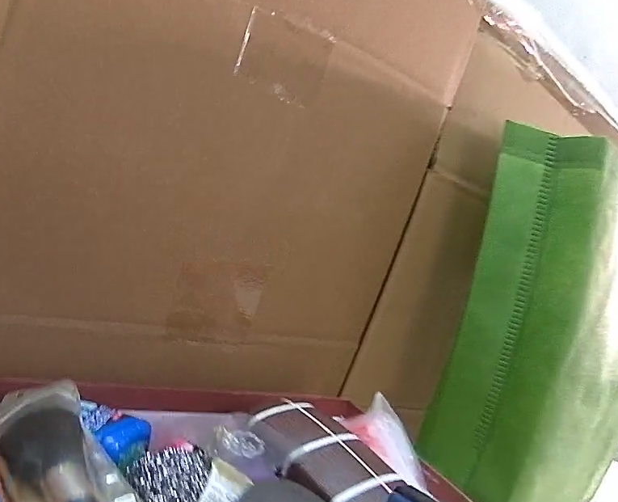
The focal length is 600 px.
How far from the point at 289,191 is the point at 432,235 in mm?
163

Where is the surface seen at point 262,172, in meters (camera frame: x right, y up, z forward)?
(-0.029, 0.050, 0.378)

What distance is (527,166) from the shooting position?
1.517 ft

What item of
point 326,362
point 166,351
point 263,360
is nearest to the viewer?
point 166,351

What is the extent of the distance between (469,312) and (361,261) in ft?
0.34

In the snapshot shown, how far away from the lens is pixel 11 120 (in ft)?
0.89

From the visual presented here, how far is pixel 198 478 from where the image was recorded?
0.27 m

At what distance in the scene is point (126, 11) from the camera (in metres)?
0.29

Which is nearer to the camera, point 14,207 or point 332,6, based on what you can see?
point 14,207

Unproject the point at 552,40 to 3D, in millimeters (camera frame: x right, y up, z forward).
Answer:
(249, 214, 539)

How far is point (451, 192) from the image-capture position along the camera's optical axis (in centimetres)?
50.2

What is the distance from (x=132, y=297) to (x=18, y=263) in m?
0.08

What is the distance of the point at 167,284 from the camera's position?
1.188ft

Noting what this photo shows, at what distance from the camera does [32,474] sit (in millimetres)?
222

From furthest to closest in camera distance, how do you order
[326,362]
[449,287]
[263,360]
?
[449,287] → [326,362] → [263,360]

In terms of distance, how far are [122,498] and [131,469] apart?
0.05 meters

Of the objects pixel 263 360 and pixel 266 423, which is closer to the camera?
pixel 266 423

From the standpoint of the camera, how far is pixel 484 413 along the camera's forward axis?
0.46 metres

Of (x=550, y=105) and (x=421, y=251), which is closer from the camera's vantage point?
(x=421, y=251)

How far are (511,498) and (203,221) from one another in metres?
0.32

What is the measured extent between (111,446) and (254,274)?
0.17 m

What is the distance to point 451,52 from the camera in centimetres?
45.1

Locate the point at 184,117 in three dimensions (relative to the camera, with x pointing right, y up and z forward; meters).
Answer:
(-0.068, 0.077, 0.331)
